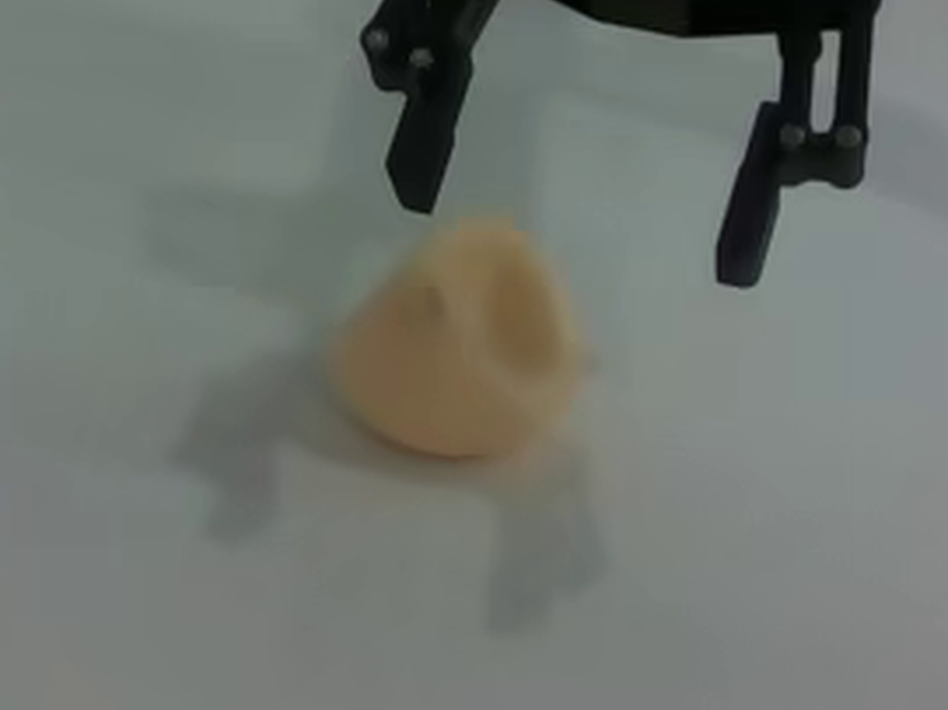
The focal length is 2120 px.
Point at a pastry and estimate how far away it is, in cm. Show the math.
Location: (456, 341)
Edges: (385, 441), (553, 273)
Size in the image = √((553 - 385)² + (441 - 273)²) = 238 px
Real size ≈ 5.9 cm
Depth = focal length · real size / size in the image = 2120 · 5.9 / 238 = 52.6 cm
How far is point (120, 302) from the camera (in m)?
0.556
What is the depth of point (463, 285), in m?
0.507
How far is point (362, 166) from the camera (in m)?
0.631
